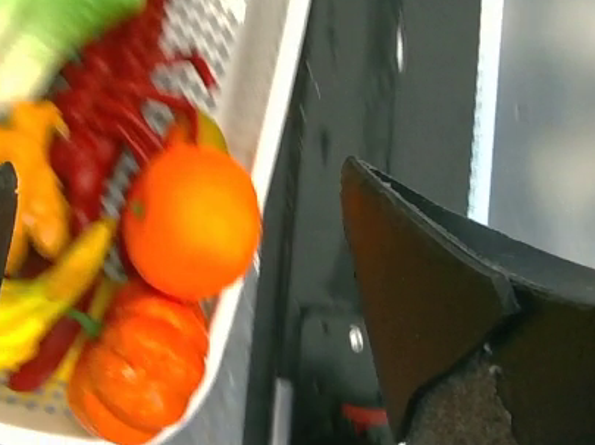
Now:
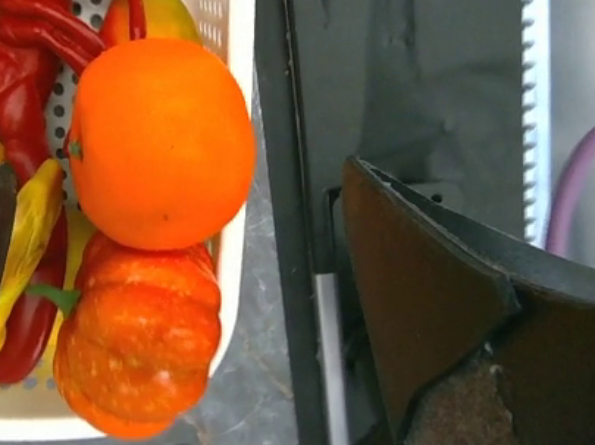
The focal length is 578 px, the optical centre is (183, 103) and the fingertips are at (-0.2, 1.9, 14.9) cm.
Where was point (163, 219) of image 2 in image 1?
[187, 268]
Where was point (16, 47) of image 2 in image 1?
[99, 136]
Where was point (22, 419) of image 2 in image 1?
[23, 427]
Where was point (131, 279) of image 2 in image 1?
[150, 311]
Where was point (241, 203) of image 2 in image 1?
[241, 273]
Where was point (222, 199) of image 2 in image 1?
[231, 264]
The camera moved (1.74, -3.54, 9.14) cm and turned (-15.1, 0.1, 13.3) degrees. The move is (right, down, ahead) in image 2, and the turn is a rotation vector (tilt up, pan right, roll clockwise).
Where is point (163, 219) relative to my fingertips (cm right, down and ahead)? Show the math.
Match in image 1: (187, 268)
Lens distortion: small
With the camera's turn undone = (187, 268) rotated by (15.1, -0.1, -13.3) degrees = (205, 108)
Disparity in y = 108 - 219 = -111 px
Pixels from centre = 108 - 103 = 5 px
Depth = (focal length · move down - pixels from centre · move ahead) / disparity = (578 · (-3.54) - 5 · 9.14) / (-111) = (-2046.12 - 45.7) / (-111) = -2091.82 / (-111) = 18.8 cm
Right of the camera = (x - centre x) · depth / focal length = (163 - 183) · 18.8 / 578 = -0.7 cm
Down from the camera = (y - centre y) · depth / focal length = (219 - 103) · 18.8 / 578 = 3.8 cm
From the fingertips = (right, down, depth) - fingertips = (-0.7, 3.8, 18.8) - (-0.2, 1.9, 14.9) = (-0.5, 1.9, 3.9) cm
Would closing now pinch that exact spot? no
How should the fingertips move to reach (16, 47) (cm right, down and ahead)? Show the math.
Match in image 1: (99, 136)
Lens distortion: small
With the camera's turn undone = (99, 136) rotated by (15.1, -0.1, -13.3) degrees = (89, 2)
Disparity in x = 89 - 16 = 73 px
Pixels from centre = 89 - 183 = -94 px
Depth = (focal length · move right - pixels from centre · move ahead) / disparity = (578 · 1.74 - (-94) · 9.14) / 73 = (1005.72 - (-859.16)) / 73 = 1864.88 / 73 = 25.5 cm
Right of the camera = (x - centre x) · depth / focal length = (16 - 183) · 25.5 / 578 = -7.4 cm
Down from the camera = (y - centre y) · depth / focal length = (47 - 103) · 25.5 / 578 = -2.5 cm
From the fingertips = (right, down, depth) - fingertips = (-7.4, -2.5, 25.5) - (-0.2, 1.9, 14.9) = (-7.2, -4.4, 10.6) cm
Would closing now pinch that exact spot? no
